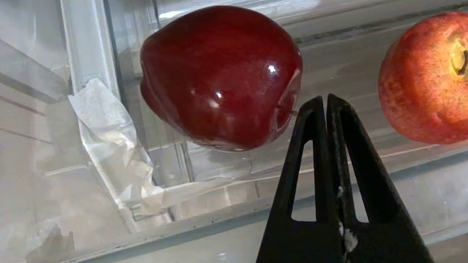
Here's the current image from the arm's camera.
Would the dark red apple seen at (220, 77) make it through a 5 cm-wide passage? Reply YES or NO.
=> NO
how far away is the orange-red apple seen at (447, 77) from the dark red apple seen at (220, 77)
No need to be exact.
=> about 11 cm
